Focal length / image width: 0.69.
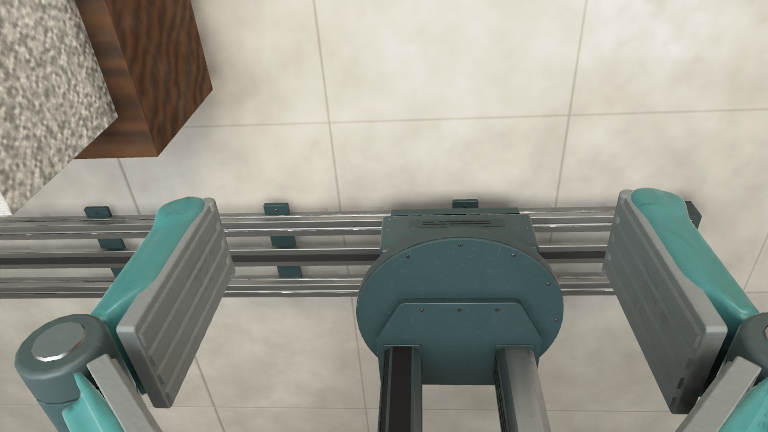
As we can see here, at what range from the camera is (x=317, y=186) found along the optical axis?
1246mm

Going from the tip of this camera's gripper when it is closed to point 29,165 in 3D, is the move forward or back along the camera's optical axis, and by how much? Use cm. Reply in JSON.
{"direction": "forward", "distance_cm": 49.2}

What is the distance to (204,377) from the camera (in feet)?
5.501

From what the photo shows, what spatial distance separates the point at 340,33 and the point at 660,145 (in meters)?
0.709

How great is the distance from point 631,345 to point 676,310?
1.571m

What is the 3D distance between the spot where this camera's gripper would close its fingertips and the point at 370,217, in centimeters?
111.8

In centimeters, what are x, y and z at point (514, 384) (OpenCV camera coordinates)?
(25.9, 33.5, 106.6)

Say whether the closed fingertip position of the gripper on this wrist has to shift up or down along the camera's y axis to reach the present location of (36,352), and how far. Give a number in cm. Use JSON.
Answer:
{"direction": "down", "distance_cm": 1.9}

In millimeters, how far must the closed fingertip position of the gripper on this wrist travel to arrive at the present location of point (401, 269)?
933

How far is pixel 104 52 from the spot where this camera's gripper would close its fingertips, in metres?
0.775

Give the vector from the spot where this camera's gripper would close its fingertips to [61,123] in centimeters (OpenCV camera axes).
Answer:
(-41.9, -12.2, 54.9)

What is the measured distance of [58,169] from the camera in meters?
0.678

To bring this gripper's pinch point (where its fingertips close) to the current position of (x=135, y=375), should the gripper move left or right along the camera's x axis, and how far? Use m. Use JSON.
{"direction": "left", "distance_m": 0.058}

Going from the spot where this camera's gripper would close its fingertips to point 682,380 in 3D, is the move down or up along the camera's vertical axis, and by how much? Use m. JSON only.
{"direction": "down", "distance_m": 0.026}

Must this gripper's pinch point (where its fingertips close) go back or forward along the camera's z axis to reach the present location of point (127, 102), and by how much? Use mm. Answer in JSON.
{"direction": "forward", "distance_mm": 663}

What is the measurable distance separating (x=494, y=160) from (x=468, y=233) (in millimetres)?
237

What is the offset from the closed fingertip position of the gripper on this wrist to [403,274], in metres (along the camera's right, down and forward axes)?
(0.032, 0.113, 0.934)

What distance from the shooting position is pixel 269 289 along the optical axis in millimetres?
1389

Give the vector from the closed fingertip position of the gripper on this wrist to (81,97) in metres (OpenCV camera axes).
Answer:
(-0.416, -0.164, 0.589)

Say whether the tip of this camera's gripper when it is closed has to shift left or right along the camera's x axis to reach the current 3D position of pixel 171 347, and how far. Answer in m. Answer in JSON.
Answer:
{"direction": "left", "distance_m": 0.051}
